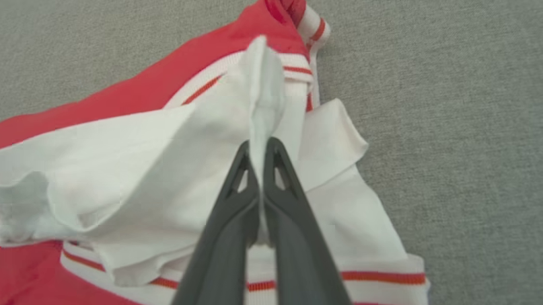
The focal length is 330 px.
Estimate how far from the lens the point at (365, 152) is. Round it. -> Around 0.16 metres
Estimate the camera's range to the point at (162, 301). Round it. -> Around 0.14 metres
Do you think the point at (406, 86) or the point at (261, 165) is closer to the camera? -> The point at (261, 165)
Is distance camera to the point at (487, 1) smaller than 0.4 metres? -> Yes
